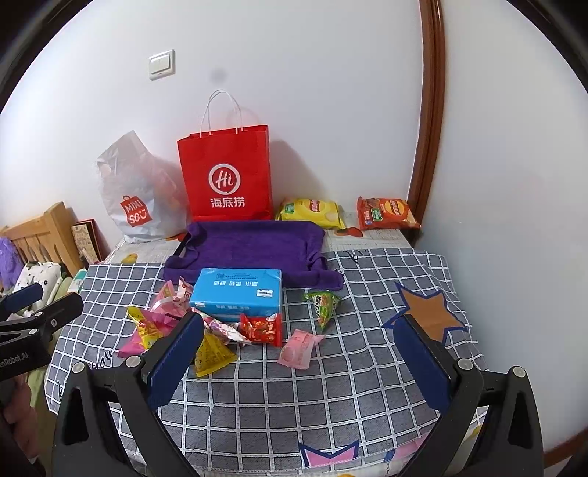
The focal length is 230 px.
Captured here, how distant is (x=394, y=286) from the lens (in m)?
0.450

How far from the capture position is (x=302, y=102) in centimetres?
51.1

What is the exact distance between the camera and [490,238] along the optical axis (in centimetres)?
37.6

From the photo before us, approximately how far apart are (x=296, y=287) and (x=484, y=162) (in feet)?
1.715

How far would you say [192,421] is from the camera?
22.5cm

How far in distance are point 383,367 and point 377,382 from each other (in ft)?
0.094

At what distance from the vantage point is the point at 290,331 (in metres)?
0.367

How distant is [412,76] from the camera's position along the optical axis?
0.446 metres

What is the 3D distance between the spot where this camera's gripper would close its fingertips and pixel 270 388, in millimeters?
224

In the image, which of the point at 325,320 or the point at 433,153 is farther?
the point at 433,153

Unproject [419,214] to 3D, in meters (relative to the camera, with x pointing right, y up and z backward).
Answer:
(0.406, 0.120, -0.685)

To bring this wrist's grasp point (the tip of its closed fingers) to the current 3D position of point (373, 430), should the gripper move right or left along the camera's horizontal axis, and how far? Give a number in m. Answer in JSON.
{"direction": "right", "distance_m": 0.101}

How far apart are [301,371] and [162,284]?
13.90 inches

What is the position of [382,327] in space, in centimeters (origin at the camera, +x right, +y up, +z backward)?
(14.7, -13.8, -36.6)

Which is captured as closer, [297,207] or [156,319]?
[156,319]

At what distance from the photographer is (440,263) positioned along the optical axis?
0.524 meters

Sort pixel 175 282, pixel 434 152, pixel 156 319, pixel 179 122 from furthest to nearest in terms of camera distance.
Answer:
pixel 434 152 > pixel 179 122 > pixel 175 282 > pixel 156 319

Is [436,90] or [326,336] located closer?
[326,336]

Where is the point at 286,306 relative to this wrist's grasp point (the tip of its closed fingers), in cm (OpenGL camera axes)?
(-2.4, -6.9, -28.3)

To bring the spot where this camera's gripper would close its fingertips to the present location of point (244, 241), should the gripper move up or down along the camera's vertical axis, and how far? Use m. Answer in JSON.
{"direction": "up", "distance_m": 0.057}

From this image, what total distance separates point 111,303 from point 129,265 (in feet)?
0.389

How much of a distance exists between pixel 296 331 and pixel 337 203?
1.525 ft

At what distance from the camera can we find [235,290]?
363 mm

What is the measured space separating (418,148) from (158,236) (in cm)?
83.8

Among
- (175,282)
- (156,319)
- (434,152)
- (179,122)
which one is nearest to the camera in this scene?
(156,319)

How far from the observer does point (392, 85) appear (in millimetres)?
472

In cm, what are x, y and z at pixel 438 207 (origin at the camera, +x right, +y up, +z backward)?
(42.4, 12.9, -58.8)
